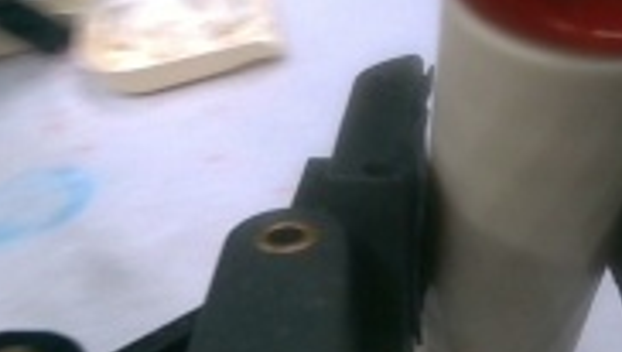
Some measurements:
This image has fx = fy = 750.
**Question:** If I'm looking through this camera, how far away is point (117, 15) in centimetres?
**Answer:** 46.7

**Question:** Along the viewing direction, how far away is point (165, 97) in centimetres?
**Answer:** 41.2

**Question:** Checking: how far is point (548, 158) from point (117, 15) in centimetres?
**Answer:** 42.7

**Question:** please estimate depth for point (517, 15)
[centimetres]
**Answer:** 6.6

**Question:** ok so point (517, 299) and point (56, 203), which one is further away from the camera in this shot
**Answer:** point (56, 203)

**Question:** Please tell me the depth of point (196, 100) as seen from the camera. [centimetres]
**Answer:** 40.6

**Question:** I'd like the distance from the camera to point (548, 158). [centimetres]
**Answer:** 7.4

